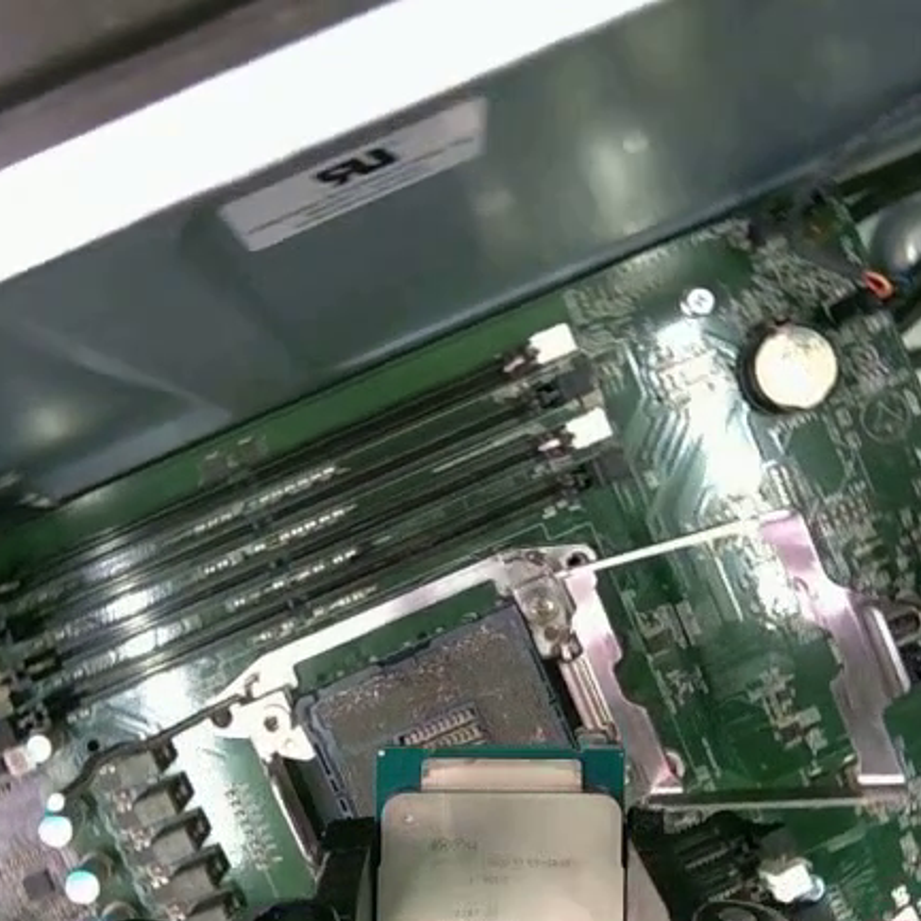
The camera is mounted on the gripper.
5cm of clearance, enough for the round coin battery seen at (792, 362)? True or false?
True

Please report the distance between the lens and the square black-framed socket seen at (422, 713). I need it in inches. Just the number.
8.0

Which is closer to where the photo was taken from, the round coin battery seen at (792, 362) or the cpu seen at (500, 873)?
cpu

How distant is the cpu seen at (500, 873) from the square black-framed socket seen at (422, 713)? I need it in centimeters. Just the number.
6.0

